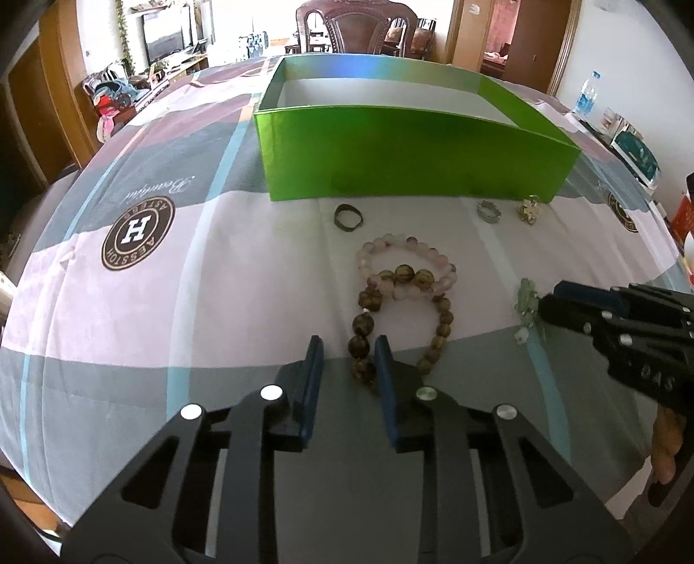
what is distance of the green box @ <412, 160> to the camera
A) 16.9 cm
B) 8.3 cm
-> A
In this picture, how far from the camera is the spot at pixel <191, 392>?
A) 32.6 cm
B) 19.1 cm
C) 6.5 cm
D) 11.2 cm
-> D
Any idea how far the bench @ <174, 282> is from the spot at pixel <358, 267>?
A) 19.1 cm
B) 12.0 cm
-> B
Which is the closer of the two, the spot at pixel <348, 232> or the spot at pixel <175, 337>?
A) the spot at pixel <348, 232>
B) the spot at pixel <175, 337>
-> B
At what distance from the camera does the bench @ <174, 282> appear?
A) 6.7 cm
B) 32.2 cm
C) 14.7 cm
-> C
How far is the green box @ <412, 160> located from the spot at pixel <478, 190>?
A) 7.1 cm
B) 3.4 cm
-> A
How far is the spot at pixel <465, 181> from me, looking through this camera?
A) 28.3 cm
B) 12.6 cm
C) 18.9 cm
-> C
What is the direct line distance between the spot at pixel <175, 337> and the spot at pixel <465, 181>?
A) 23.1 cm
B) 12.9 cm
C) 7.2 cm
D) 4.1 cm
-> A
